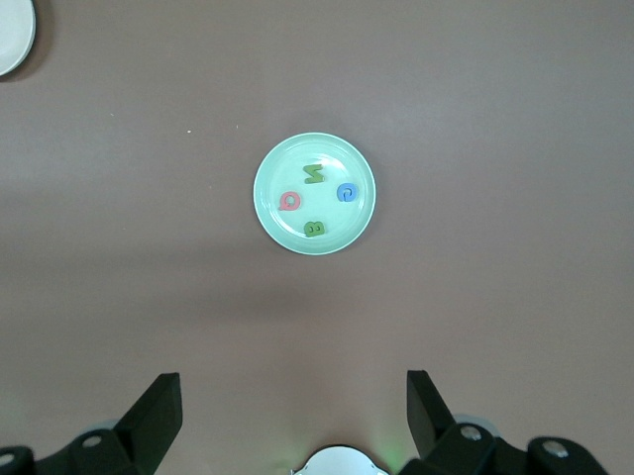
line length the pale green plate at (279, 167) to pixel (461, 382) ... 498 mm
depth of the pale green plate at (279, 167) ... 635 mm
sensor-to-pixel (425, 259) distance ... 654 mm
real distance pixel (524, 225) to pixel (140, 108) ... 670 mm
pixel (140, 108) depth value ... 635 mm
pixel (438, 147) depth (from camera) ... 623 mm
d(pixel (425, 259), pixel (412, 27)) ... 373 mm
